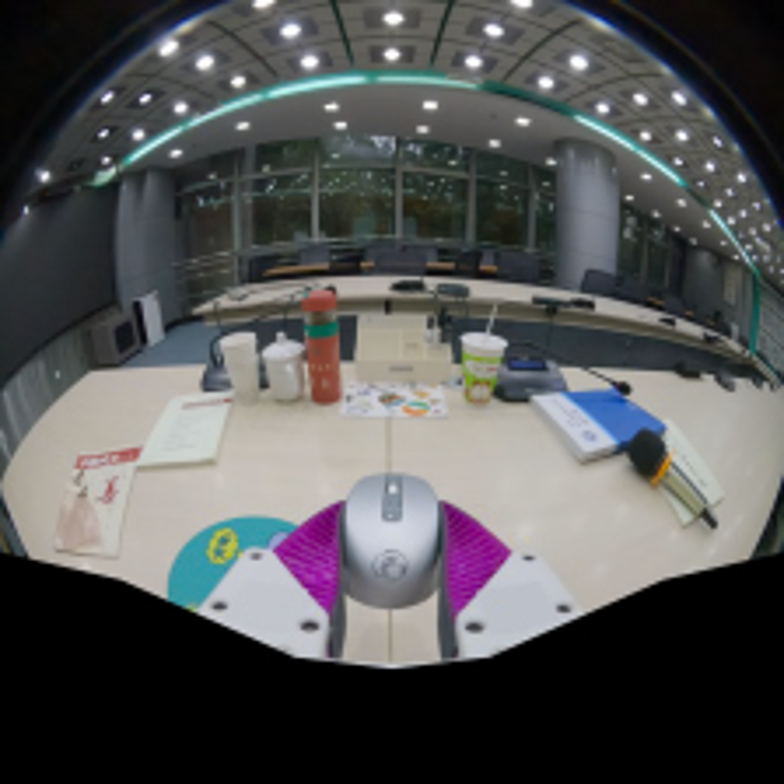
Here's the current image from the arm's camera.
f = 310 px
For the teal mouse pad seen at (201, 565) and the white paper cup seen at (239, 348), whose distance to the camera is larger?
Farther: the white paper cup
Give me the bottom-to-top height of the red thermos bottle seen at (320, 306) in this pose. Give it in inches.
It stands 8.3 in high.
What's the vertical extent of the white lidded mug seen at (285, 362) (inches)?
It stands 5.0 in high.
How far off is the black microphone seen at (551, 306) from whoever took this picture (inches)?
The black microphone seen at (551, 306) sits about 64.3 in away.
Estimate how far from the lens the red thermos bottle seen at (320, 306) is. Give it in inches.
I'd say 21.2 in.
